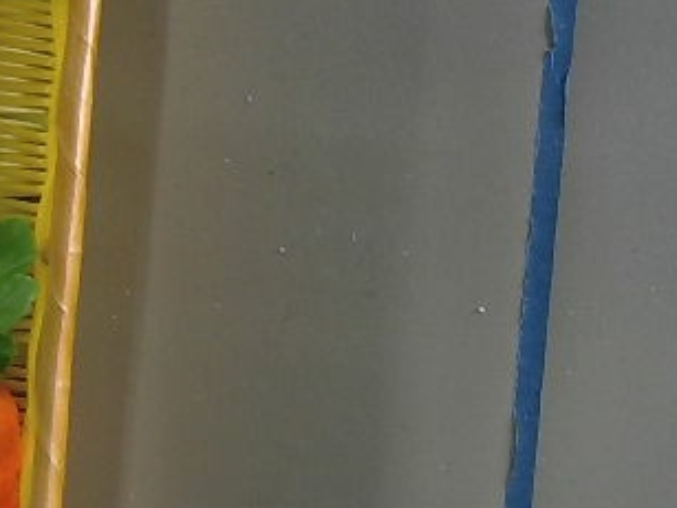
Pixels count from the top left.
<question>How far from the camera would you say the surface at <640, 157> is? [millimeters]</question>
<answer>Looks like 361 millimeters.</answer>
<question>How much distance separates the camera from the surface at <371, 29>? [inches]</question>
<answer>Roughly 14.8 inches from the viewpoint.</answer>
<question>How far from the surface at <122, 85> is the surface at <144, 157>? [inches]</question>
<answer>Around 1.1 inches.</answer>
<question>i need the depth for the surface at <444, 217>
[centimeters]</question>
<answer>Roughly 37.4 centimeters from the viewpoint.</answer>
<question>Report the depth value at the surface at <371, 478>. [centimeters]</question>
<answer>Somewhere near 38.3 centimeters.</answer>
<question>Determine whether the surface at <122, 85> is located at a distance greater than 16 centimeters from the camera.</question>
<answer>yep</answer>
